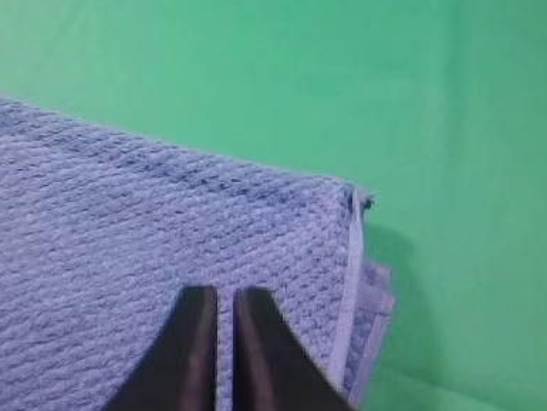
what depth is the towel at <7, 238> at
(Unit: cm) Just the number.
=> 46
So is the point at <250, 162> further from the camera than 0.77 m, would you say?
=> no
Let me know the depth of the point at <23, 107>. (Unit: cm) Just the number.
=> 52
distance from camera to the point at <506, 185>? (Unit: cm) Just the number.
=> 52
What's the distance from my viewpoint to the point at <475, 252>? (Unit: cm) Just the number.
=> 50
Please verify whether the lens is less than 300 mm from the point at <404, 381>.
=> no
